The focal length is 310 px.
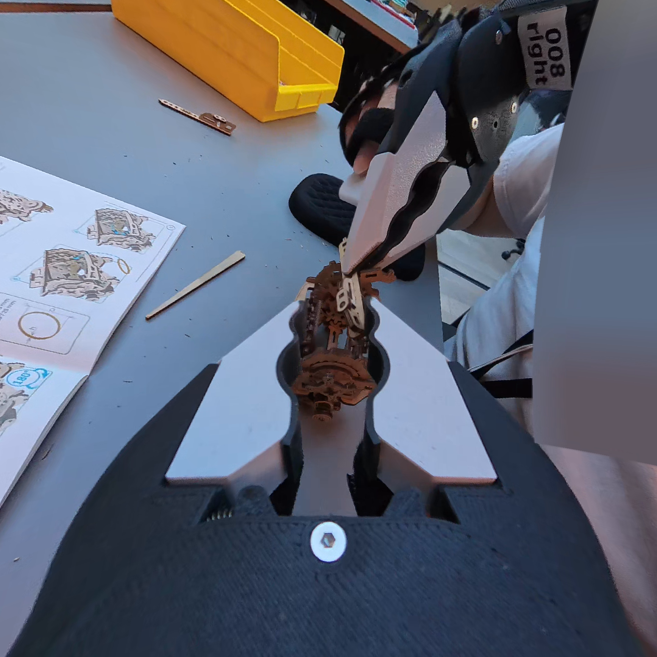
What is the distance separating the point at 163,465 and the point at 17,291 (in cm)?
18.6

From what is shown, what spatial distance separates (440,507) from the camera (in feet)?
0.200

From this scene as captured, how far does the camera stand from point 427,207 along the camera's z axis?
18.1 cm

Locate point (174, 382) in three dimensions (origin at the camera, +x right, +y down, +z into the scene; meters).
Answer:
(-0.095, 0.033, 0.192)

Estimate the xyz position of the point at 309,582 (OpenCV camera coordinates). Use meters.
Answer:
(-0.003, 0.038, 0.046)

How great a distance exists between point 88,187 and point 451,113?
0.276 metres

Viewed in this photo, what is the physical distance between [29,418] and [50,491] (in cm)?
3.5

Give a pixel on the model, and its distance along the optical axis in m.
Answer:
(330,375), 0.169 m

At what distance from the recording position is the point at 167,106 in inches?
14.71

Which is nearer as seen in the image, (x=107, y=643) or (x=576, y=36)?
(x=107, y=643)

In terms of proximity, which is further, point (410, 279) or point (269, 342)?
point (410, 279)

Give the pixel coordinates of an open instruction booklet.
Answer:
[53, 280]

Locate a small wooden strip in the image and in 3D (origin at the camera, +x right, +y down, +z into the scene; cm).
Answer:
[198,117], at (-15.9, -26.1, 38.5)

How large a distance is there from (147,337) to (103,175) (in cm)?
16.9

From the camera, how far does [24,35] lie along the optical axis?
0.340 metres

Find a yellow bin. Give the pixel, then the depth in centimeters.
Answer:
[226,33], 39.9 centimeters

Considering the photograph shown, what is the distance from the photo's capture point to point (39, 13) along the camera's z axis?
37.9cm

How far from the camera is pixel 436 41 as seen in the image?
0.506 feet

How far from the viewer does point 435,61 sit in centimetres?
15.1

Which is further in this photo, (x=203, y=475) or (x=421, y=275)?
(x=421, y=275)

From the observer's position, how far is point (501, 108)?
0.183 m

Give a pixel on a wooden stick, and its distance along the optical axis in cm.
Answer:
[194, 284], 23.7 cm
